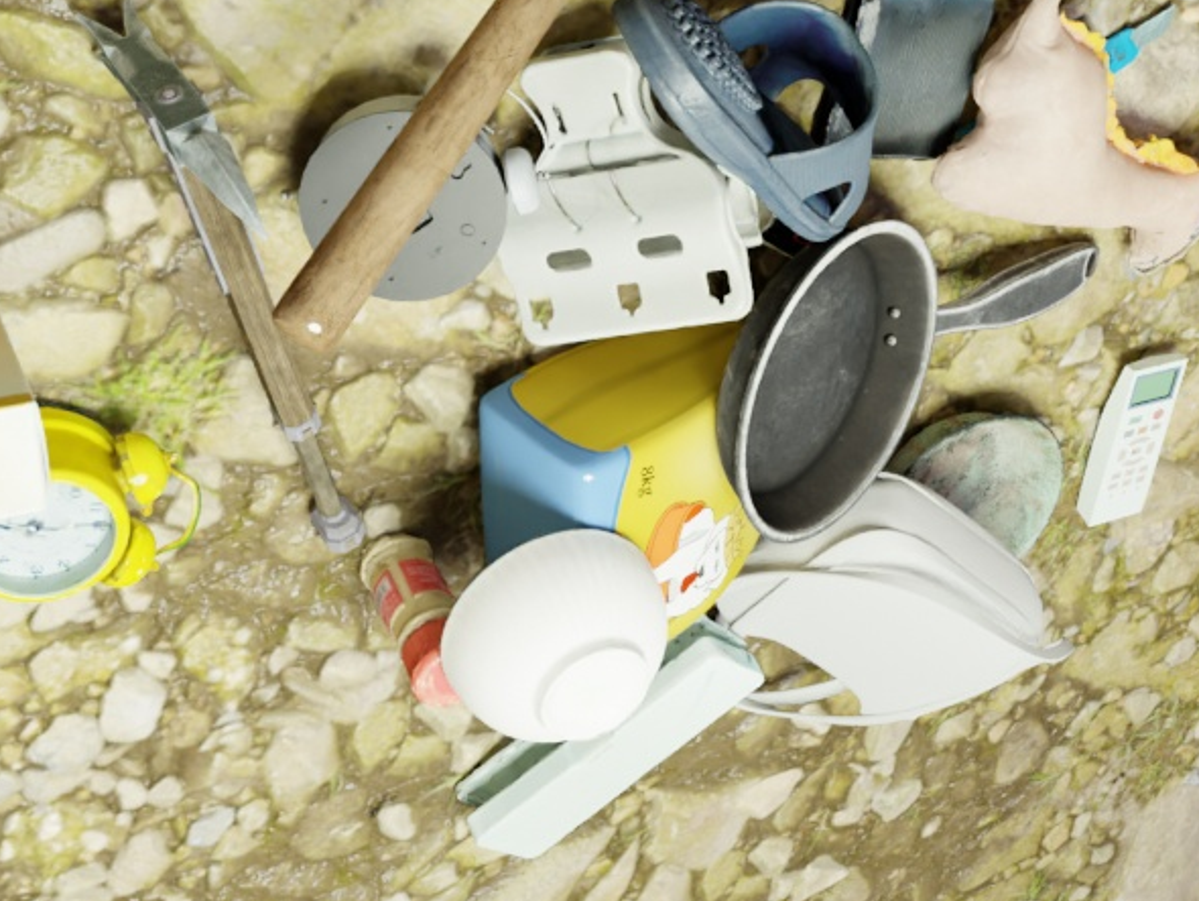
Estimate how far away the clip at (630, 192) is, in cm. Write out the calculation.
Opposite edges: (616, 38), (616, 337)
Physical size across the line of sight ≈ 14.9 cm
Apparent size = 337 - 38 = 299 px
Focal length ≈ 1860 px
Distance from the camera = focal length × physical size / apparent size = 1860 × 14.9 / 299 = 92.7 cm
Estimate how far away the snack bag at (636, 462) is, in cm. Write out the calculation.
Opposite edges: (671, 331), (673, 636)
Physical size across the line of sight ≈ 17.3 cm
Apparent size = √((673 - 671)² + (636 - 331)²) = 305 px
Distance from the camera = focal length × physical size / apparent size = 1860 × 17.3 / 305 = 105.5 cm
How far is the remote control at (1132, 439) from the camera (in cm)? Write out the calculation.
Opposite edges: (1154, 354), (1104, 524)
Physical size across the line of sight ≈ 12.5 cm
Apparent size = √((1154 - 1104)² + (524 - 354)²) = 177 px
Distance from the camera = focal length × physical size / apparent size = 1860 × 12.5 / 177 = 131.4 cm
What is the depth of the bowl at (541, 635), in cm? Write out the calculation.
Opposite edges: (441, 638), (670, 638)
Physical size across the line of sight ≈ 11.6 cm
Apparent size = 670 - 441 = 229 px
Distance from the camera = focal length × physical size / apparent size = 1860 × 11.6 / 229 = 94.2 cm
